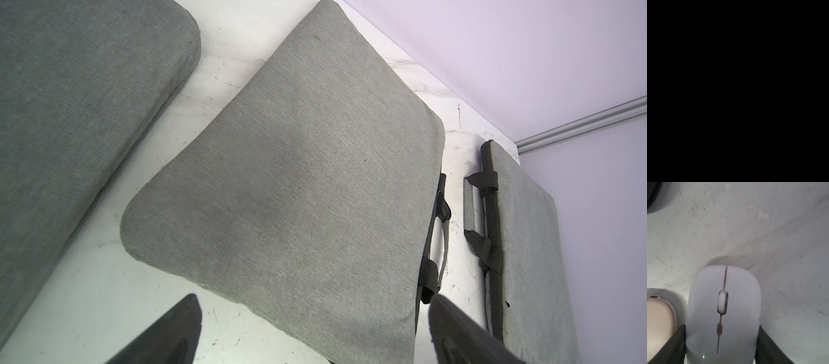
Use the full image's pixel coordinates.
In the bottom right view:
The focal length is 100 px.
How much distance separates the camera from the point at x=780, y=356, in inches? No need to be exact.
3 inches

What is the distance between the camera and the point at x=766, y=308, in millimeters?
99 millimeters

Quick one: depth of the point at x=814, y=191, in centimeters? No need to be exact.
9 centimeters

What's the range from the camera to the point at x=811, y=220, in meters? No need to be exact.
0.09 meters

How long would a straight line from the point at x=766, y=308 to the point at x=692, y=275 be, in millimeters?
73 millimeters

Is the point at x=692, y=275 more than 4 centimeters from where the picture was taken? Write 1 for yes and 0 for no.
1

